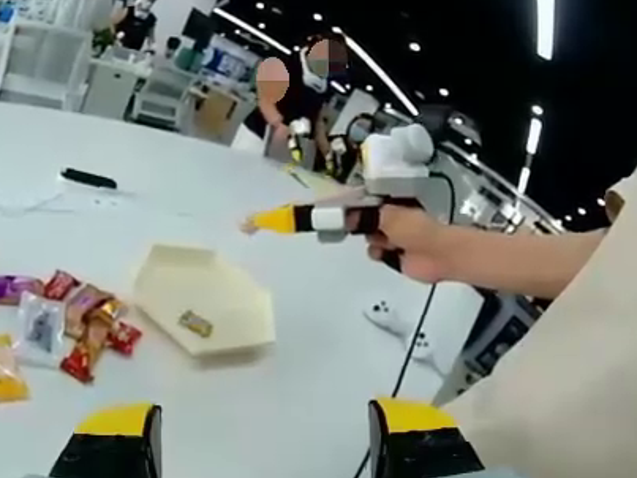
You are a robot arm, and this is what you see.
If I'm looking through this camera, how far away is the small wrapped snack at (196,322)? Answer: 40.3 cm
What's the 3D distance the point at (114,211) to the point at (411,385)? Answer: 63.0 cm
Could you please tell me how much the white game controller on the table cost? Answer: I'm sorry, but the price of the controller can't be told from a photo.
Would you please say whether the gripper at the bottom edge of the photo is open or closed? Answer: The gripper is open, with its two yellow-and-black fingers spread apart.
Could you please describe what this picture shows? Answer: A white table holds a cream tray with one wrapped snack in it, a pile of colorful wrapped snacks and a white controller, while a person's hand holds a yellow-tipped gripper device and other people are visible in the background of a room with a dark ceiling.
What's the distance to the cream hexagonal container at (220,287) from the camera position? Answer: 49.6 cm
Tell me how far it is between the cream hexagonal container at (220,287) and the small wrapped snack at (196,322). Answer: 9.9 cm
